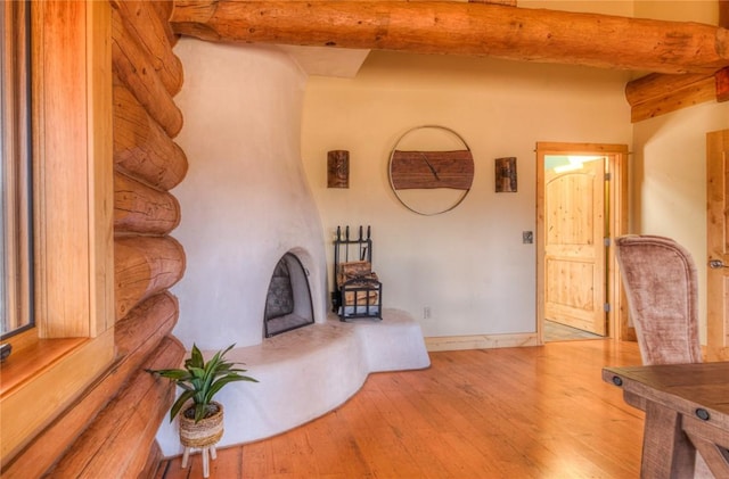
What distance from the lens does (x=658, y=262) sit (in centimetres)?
157

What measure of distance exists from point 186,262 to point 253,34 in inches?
55.3

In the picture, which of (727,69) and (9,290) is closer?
(9,290)

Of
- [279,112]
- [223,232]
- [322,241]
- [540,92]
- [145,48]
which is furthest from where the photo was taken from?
[540,92]

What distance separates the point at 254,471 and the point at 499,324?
114 inches

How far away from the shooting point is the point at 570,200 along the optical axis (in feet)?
16.8

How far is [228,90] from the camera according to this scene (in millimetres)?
2596

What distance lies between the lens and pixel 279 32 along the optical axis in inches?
94.7

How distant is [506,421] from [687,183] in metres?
3.01

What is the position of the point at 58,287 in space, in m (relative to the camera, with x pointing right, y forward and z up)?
(-0.80, 1.06, -0.13)

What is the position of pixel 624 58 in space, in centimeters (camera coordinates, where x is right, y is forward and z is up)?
(179, 279, 125)

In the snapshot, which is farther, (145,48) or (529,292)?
(529,292)

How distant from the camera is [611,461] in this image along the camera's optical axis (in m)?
2.08

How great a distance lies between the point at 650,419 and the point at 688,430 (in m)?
0.11

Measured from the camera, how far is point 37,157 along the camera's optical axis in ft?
3.39

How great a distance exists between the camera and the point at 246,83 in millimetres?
2672

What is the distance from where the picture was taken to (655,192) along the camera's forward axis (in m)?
4.14

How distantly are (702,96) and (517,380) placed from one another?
3027mm

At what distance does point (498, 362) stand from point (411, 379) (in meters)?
0.94

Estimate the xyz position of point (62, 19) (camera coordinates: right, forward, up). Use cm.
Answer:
(-78, 105, 57)

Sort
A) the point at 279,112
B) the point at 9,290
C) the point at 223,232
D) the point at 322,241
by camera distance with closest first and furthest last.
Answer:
the point at 9,290 → the point at 223,232 → the point at 279,112 → the point at 322,241

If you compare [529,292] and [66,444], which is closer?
[66,444]

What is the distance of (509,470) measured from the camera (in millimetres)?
2006
